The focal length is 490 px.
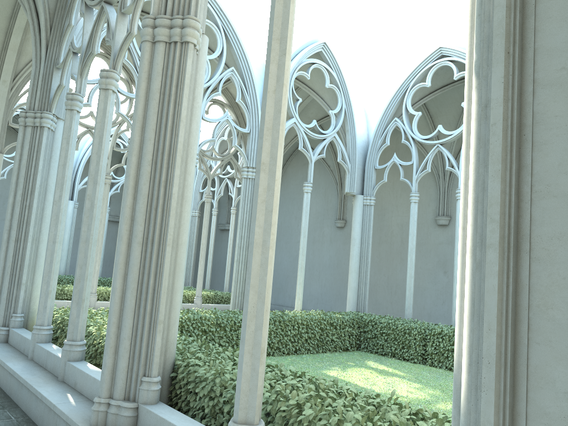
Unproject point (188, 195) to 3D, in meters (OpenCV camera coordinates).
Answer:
(-0.92, -0.17, 4.72)

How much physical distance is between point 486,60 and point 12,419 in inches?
223

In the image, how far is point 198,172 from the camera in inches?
811

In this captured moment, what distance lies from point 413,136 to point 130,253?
9864 mm

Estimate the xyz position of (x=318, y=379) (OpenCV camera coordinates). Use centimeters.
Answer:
(29, 139, 411)

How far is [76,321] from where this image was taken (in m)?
5.68

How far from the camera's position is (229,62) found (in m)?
11.5

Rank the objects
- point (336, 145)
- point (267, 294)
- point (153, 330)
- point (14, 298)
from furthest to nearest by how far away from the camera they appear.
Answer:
point (336, 145) → point (14, 298) → point (153, 330) → point (267, 294)

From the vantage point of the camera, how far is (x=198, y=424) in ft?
12.3

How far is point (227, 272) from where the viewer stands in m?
18.2

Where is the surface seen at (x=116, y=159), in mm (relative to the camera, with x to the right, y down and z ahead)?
(-8810, -2820, 25914)

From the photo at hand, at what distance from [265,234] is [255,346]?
2.40 feet

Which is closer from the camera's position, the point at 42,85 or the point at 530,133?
the point at 530,133

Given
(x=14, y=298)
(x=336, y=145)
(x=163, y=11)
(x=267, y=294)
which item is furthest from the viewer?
(x=336, y=145)

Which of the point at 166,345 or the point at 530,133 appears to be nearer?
the point at 530,133

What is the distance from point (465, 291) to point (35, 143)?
25.7ft

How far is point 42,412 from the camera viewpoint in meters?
5.04

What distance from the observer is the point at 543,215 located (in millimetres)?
1745

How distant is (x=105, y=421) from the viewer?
4.18 m

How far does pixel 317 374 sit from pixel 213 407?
186 inches

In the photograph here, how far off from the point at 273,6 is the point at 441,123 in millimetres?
13582

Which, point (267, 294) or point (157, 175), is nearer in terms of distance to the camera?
point (267, 294)

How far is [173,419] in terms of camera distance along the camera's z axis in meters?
3.80
